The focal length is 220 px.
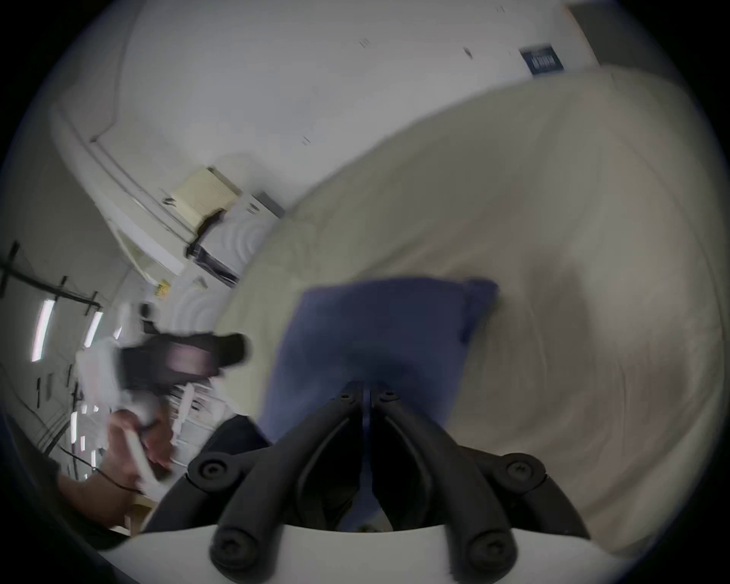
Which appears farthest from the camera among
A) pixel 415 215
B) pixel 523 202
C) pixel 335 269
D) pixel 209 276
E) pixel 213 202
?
pixel 213 202

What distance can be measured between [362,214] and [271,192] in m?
1.465

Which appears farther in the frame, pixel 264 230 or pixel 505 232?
pixel 264 230

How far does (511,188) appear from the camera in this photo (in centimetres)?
17.0

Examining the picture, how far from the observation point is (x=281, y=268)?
563mm

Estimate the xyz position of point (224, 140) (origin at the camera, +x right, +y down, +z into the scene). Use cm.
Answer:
(-100.9, -109.0, 107.1)

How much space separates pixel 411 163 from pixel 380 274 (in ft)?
0.866

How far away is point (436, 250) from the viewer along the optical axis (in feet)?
0.665

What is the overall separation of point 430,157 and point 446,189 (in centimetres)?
13.2

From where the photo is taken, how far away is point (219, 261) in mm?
1135

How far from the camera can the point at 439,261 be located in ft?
0.635

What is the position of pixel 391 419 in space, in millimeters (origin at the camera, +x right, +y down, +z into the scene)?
(10, 47, 71)

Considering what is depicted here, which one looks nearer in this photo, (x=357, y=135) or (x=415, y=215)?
(x=415, y=215)

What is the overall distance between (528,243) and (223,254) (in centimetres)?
145.1

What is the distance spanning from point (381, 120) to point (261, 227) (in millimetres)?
1046

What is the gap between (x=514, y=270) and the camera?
13.7 cm

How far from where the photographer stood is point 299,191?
1405 millimetres

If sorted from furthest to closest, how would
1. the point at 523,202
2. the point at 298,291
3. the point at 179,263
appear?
the point at 179,263 → the point at 298,291 → the point at 523,202

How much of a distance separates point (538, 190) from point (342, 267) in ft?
0.877

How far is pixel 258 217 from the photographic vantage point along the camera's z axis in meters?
1.361

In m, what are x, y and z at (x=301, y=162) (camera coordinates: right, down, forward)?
(-0.405, -0.826, 1.177)

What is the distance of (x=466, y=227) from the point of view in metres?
0.189

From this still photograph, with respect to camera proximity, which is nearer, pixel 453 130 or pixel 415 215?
pixel 415 215
